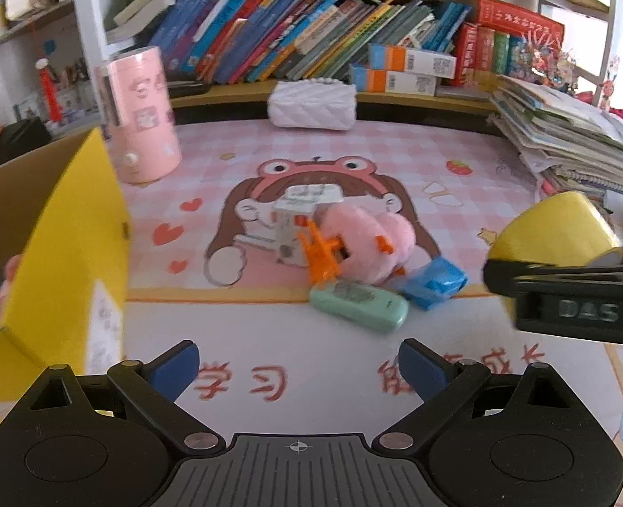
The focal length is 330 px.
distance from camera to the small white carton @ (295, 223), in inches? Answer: 9.4 in
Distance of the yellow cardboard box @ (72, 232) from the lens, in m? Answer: 0.167 m
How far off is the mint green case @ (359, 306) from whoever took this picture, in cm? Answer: 21.7 cm
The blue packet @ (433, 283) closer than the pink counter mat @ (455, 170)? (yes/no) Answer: yes
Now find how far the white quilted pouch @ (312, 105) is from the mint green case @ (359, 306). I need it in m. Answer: 0.313 m
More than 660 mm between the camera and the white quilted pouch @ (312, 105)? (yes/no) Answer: no
